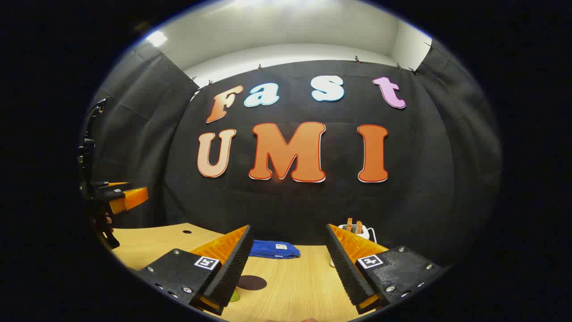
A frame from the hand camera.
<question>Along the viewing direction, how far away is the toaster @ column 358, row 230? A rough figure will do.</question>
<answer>0.39 m</answer>
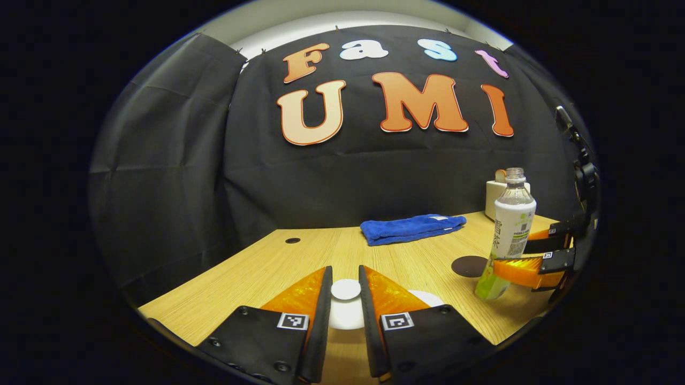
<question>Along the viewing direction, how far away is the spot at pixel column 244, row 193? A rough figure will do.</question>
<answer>0.76 m</answer>
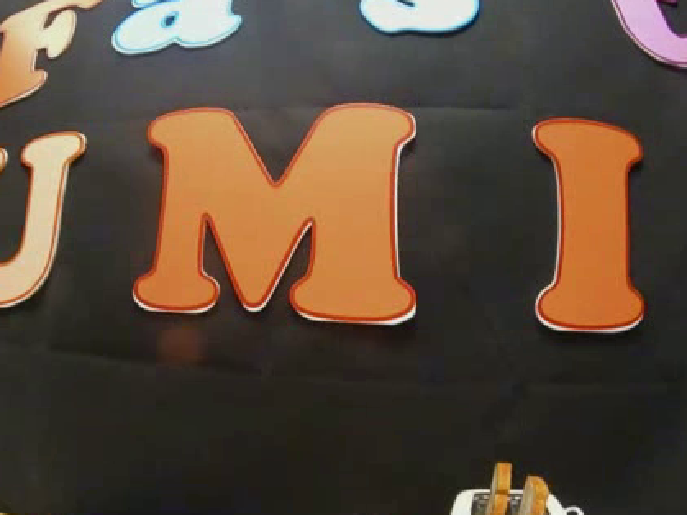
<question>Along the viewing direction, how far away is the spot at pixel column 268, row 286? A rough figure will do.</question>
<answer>0.60 m</answer>
